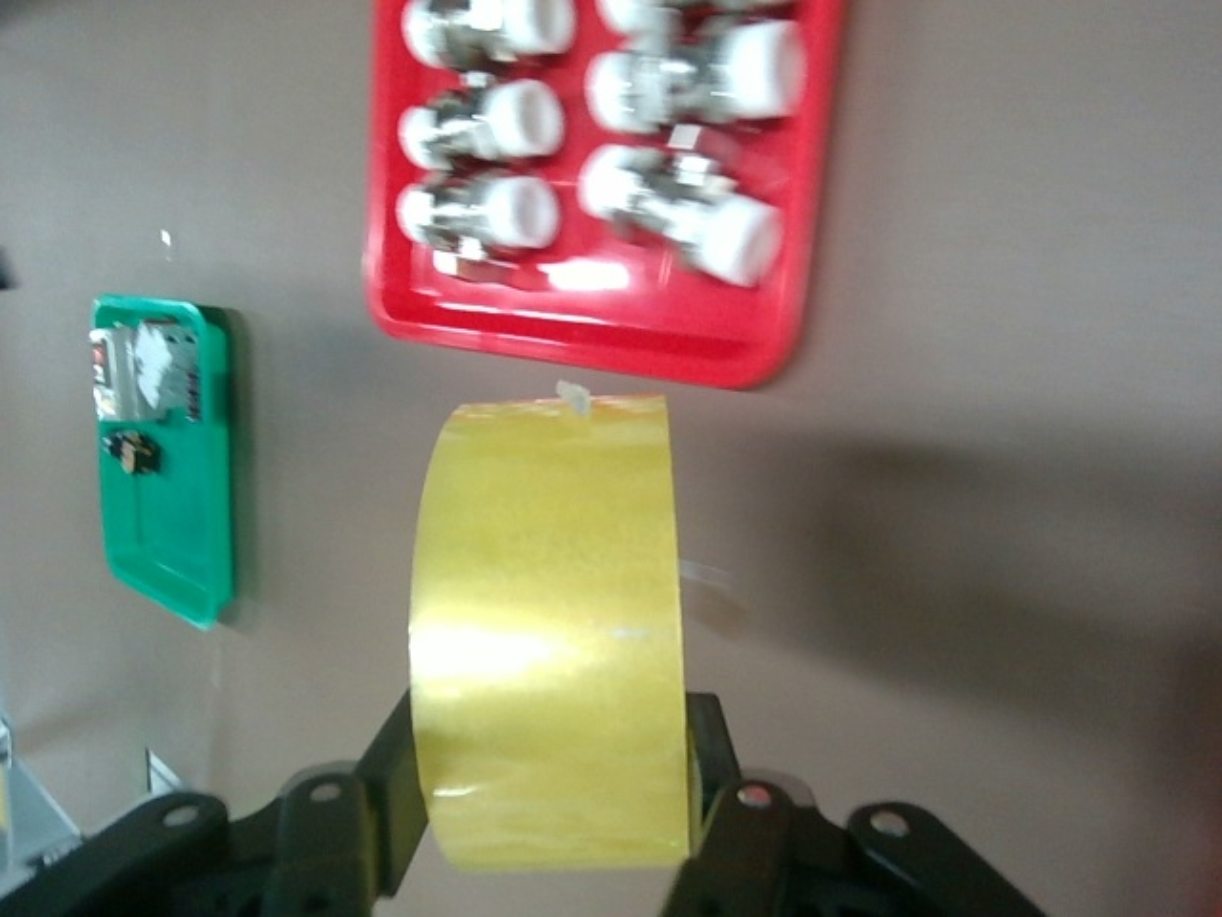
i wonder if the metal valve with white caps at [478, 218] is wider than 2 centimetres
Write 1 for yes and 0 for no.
1
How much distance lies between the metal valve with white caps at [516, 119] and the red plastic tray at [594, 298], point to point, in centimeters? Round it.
The distance is about 11 centimetres.
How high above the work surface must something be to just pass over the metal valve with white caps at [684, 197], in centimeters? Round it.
Its top is 5 centimetres up.
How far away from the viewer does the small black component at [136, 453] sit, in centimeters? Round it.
Around 80 centimetres.
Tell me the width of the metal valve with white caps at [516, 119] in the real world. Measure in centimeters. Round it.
Looks like 5 centimetres.
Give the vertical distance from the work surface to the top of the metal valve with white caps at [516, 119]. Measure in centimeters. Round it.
It reaches 5 centimetres.
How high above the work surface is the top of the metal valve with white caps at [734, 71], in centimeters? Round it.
It reaches 5 centimetres.
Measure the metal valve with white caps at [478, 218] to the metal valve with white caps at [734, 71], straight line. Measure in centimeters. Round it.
It's about 17 centimetres.
